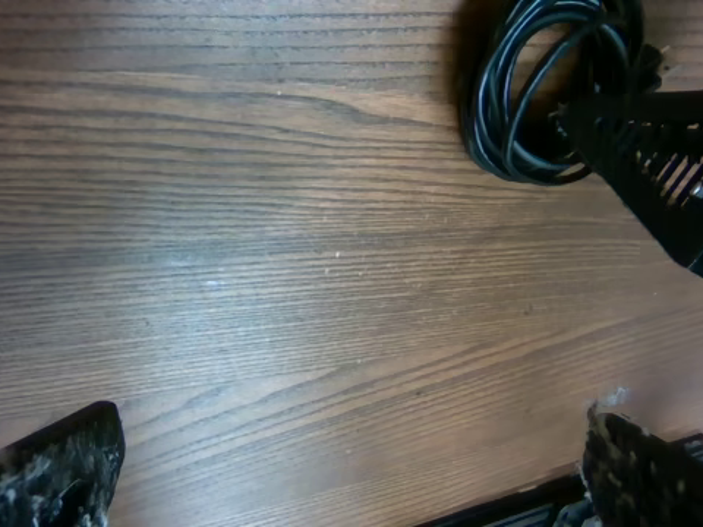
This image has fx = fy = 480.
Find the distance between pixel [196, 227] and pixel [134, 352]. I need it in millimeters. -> Around 74mm, point to point.
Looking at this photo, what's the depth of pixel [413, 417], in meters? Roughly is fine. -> Estimated at 0.35m.
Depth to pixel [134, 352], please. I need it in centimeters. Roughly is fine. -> The camera is 24cm from pixel [134, 352].
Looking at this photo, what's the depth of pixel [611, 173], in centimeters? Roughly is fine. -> Roughly 19cm.
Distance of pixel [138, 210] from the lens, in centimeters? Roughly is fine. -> 21cm.
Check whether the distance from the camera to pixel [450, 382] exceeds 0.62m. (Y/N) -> N
